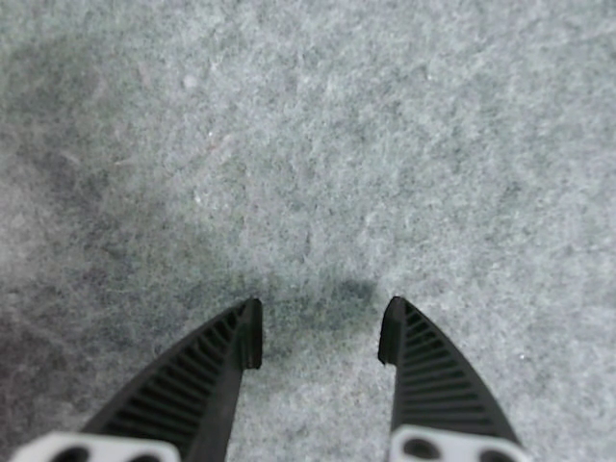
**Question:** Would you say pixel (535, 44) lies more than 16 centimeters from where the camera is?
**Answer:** No

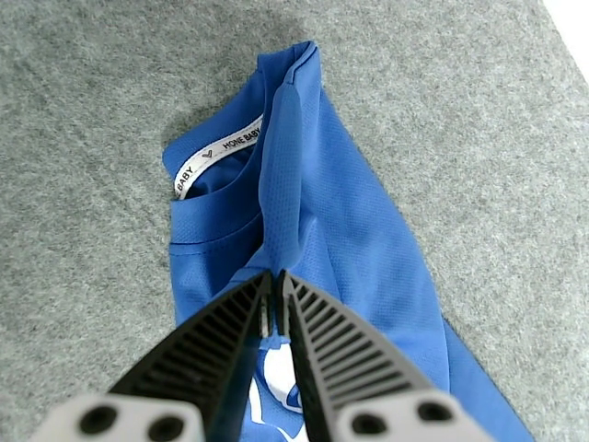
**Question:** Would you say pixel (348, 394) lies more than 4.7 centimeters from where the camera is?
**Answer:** Yes

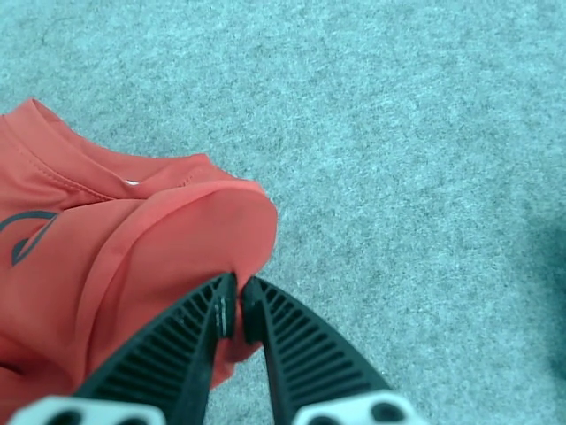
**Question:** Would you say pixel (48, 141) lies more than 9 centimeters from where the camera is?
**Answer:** Yes

